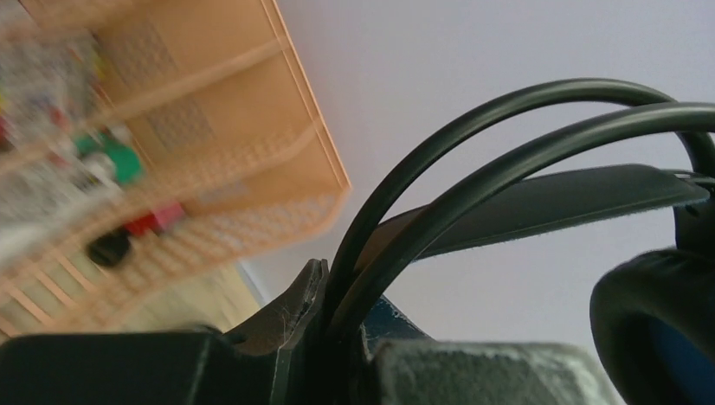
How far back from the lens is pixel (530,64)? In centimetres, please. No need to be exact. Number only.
37
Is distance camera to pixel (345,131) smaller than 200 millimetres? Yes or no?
No
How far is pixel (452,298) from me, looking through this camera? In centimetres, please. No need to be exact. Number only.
55
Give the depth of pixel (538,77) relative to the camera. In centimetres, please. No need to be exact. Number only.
37
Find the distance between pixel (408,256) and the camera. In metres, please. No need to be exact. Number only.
0.08
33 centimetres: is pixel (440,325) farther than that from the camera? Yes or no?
Yes
